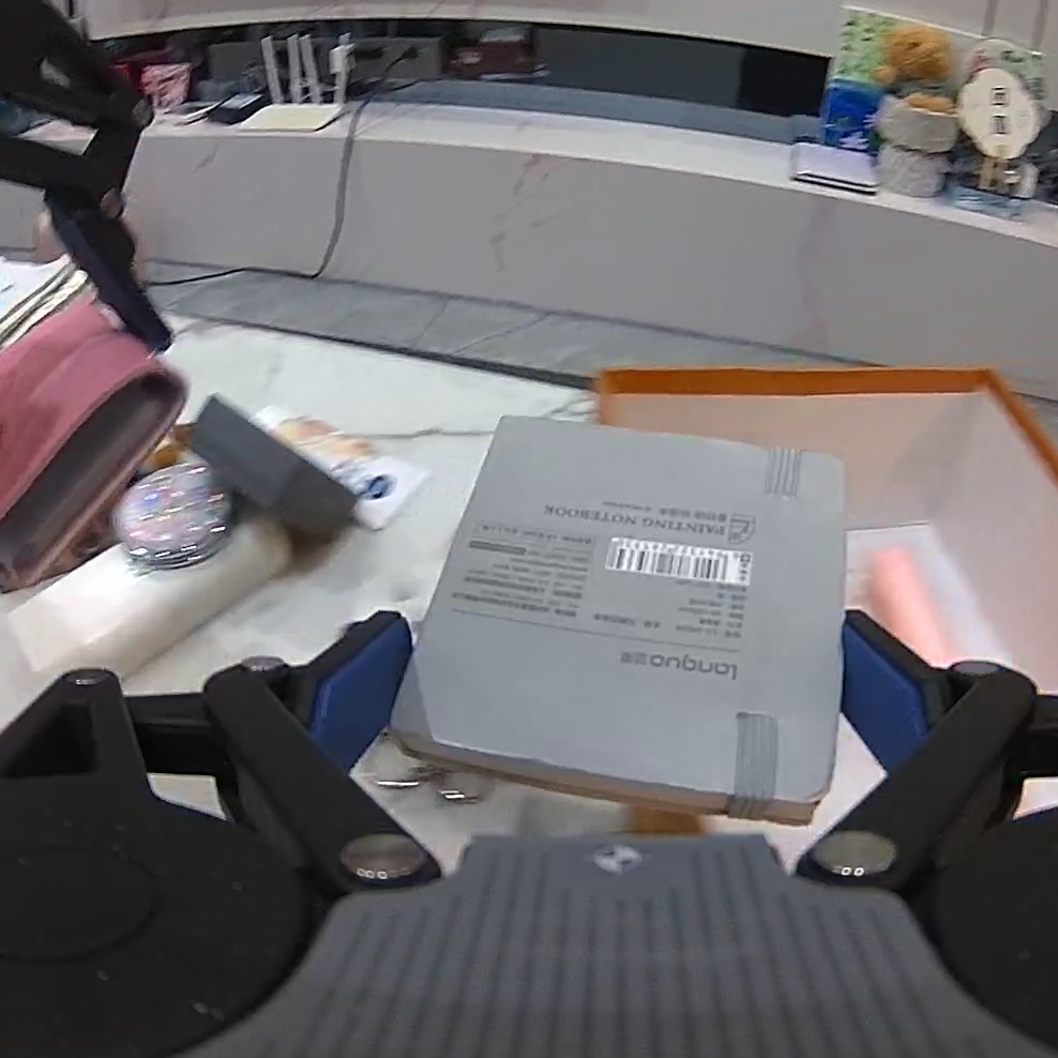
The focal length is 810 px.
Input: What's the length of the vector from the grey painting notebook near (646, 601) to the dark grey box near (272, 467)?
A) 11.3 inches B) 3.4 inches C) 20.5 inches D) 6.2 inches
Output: A
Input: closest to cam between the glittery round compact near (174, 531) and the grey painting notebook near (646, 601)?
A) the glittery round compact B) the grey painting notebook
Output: B
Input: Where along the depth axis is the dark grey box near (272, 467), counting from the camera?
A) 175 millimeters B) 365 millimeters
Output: B
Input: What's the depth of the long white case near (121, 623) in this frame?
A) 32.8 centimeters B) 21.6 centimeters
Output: A
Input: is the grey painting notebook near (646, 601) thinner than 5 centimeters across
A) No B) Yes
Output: A
